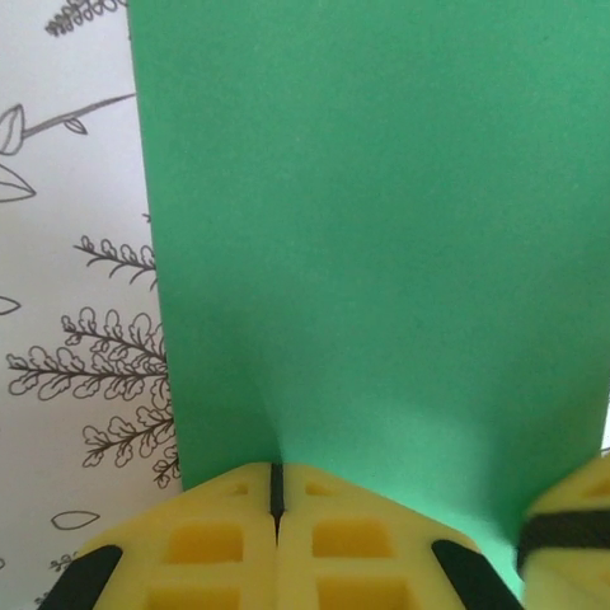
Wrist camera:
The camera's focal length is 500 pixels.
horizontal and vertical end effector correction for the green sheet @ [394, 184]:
Right by 1 in and up by 2 in.
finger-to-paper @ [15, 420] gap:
2 in.
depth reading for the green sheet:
3 in.
